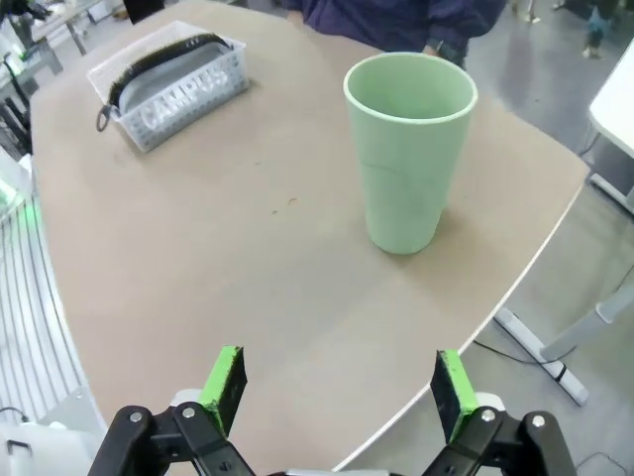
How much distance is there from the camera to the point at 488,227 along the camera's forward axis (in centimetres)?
32.6

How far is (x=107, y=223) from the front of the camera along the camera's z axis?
0.399 m

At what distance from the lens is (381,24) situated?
0.551m

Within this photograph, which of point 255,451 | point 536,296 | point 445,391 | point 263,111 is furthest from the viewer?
point 536,296

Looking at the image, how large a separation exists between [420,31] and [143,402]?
0.688 meters

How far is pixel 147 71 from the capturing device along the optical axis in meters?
0.416

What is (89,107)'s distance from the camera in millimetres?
598

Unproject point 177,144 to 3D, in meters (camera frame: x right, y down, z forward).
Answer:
(-0.197, -0.142, 0.462)

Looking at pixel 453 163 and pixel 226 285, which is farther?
pixel 226 285

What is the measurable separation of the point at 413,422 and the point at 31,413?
99.3 centimetres

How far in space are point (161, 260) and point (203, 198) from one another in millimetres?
87

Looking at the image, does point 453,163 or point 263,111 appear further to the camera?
point 263,111

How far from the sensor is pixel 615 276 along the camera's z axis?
3.541ft

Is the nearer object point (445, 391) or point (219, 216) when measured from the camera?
point (445, 391)

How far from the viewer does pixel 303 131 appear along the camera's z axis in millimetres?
434

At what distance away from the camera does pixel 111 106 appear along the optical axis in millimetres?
408

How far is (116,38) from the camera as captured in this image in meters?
0.843

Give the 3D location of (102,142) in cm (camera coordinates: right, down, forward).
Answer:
(-36.2, -17.4, 50.9)

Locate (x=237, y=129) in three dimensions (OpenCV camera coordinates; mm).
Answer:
(-109, -157, 457)

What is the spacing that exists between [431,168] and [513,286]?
0.153m

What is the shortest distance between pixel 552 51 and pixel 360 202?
9.113 feet

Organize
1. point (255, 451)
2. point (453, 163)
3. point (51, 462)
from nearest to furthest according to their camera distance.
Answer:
point (453, 163) → point (255, 451) → point (51, 462)

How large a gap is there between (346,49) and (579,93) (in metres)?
2.071
